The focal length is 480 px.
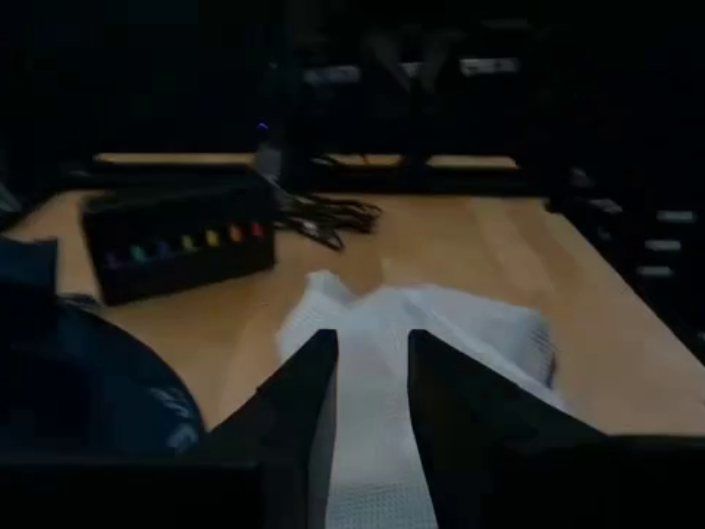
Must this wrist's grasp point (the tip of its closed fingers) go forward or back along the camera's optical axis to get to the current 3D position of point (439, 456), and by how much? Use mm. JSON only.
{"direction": "back", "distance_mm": 24}

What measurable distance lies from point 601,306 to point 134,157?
75.0cm

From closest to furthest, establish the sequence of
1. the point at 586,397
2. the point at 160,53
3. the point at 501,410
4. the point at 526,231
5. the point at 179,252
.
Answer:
the point at 501,410 < the point at 586,397 < the point at 179,252 < the point at 526,231 < the point at 160,53

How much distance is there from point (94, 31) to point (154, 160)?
65.8 centimetres

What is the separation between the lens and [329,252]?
551mm

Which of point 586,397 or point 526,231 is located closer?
point 586,397

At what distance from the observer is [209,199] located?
44.2 cm

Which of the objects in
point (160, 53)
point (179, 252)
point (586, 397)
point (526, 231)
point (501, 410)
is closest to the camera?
point (501, 410)

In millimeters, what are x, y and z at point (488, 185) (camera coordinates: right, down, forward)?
(198, -115, 714)

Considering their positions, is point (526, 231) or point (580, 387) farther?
point (526, 231)

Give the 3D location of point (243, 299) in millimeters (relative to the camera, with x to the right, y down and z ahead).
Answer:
(-109, 34, 466)

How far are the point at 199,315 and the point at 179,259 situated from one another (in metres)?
0.061

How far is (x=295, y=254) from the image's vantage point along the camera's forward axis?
54.5 cm

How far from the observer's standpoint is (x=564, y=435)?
0.200 ft

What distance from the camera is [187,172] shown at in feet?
2.406

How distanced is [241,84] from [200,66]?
114mm

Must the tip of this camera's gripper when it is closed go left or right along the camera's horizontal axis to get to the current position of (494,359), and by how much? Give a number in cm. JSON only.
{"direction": "right", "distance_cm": 7.9}

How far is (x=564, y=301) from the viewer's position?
47.8 cm

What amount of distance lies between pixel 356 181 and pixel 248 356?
378 millimetres

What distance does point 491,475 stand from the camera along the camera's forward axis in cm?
6.7

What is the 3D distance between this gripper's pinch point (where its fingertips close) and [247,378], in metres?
0.282

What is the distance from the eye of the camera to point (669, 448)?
0.040m

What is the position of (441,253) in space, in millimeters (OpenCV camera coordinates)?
(101, -13, 555)

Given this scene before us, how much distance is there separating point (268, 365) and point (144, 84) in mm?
1118

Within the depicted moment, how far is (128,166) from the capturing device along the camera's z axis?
2.449 ft

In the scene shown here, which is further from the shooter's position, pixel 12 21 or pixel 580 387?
pixel 12 21

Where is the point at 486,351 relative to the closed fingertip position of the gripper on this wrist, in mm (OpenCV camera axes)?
(76, 31, 173)
